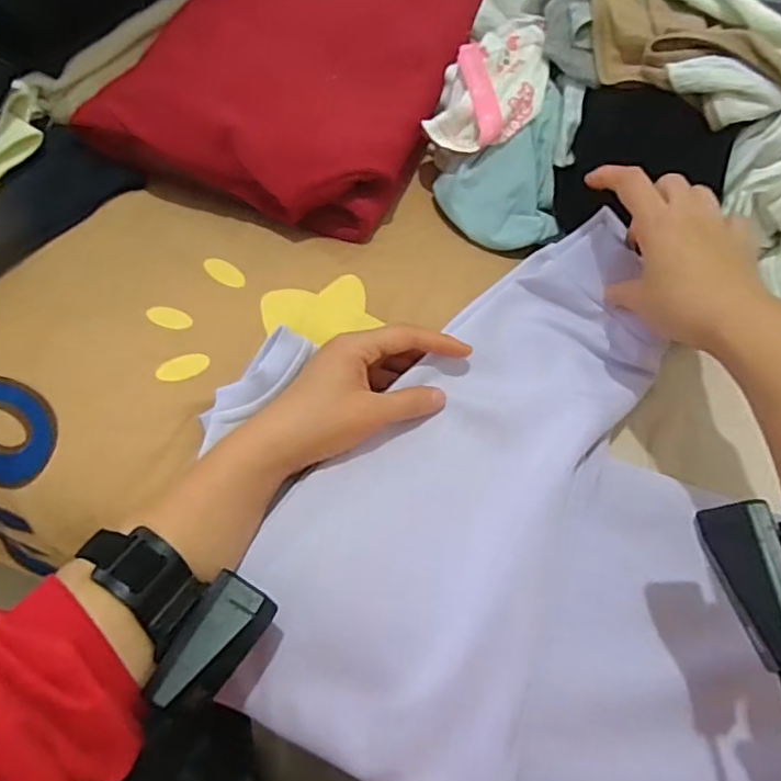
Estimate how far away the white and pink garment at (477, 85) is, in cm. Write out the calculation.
Endpoints: (529, 15), (462, 156)
Physical size ≈ 13.3 cm
Apparent size = √((529 − 462)² + (156 − 15)²) = 156 px
Focal length ≈ 630 px
Depth = focal length × physical size / apparent size = 630 × 13.3 / 156 = 53.7 cm
